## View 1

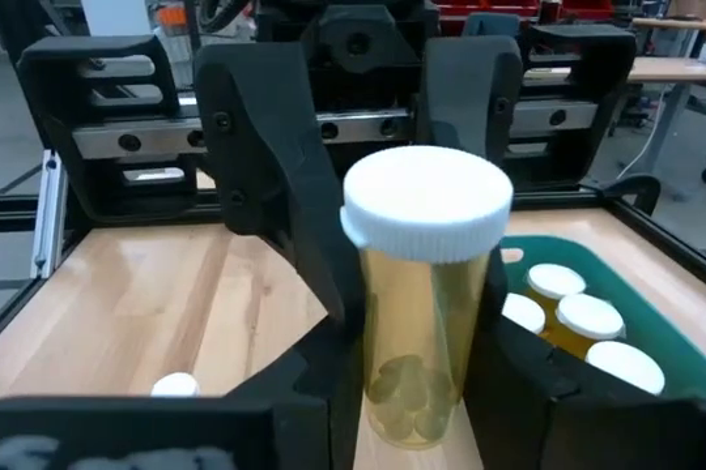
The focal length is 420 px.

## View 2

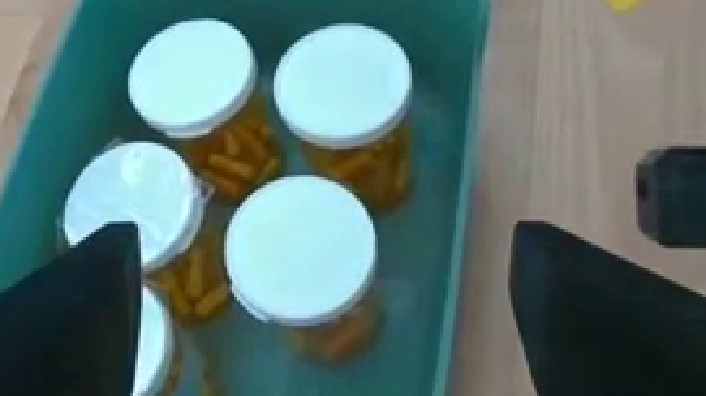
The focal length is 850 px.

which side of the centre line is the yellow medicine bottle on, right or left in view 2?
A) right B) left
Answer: B
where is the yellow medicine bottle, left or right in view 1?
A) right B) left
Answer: A
